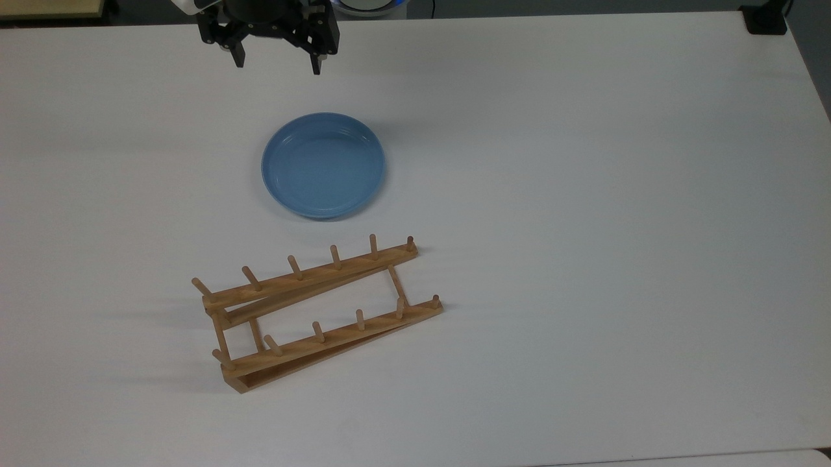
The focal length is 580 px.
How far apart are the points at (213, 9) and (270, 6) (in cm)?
8.8
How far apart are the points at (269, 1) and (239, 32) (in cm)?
8.6
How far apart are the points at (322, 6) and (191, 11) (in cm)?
15.0
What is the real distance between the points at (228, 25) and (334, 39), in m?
0.121
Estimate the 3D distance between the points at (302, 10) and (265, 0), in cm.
6.3
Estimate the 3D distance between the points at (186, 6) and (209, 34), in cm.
14.6
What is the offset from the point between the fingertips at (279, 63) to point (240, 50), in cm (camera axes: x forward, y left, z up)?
-1.7, 4.2, 1.1
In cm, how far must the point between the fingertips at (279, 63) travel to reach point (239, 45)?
5.0
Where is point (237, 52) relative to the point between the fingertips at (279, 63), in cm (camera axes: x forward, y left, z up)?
-2.7, 4.2, 0.6
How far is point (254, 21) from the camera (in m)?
0.578
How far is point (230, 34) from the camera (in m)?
0.644
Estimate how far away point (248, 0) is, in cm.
55.3
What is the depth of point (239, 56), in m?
0.687
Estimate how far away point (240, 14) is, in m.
0.573
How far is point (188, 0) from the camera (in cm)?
49.9
